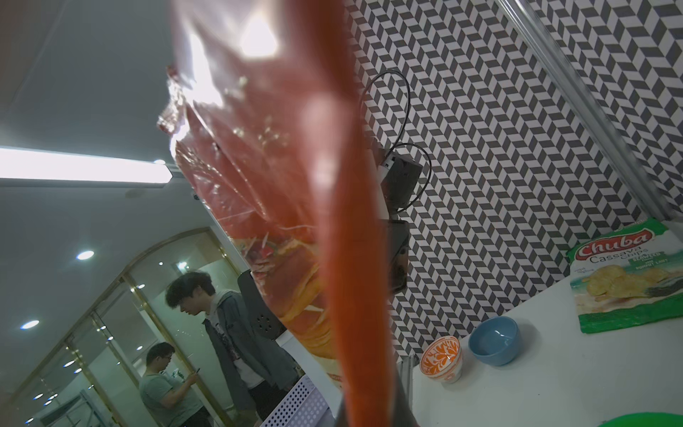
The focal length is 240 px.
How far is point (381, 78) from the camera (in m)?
0.63
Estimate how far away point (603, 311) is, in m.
0.43
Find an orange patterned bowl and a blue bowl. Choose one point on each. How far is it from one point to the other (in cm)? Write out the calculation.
Orange patterned bowl: at (444, 347), depth ≈ 59.6 cm
Blue bowl: at (494, 338), depth ≈ 55.4 cm
Difference across the image ≈ 10.7 cm
Depth difference = 59.6 − 55.4 = 4.2 cm
Distance = √(difference across the image² + depth difference²) = √(10.7² + 4.2²) = 11.5 cm
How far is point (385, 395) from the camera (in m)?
0.07
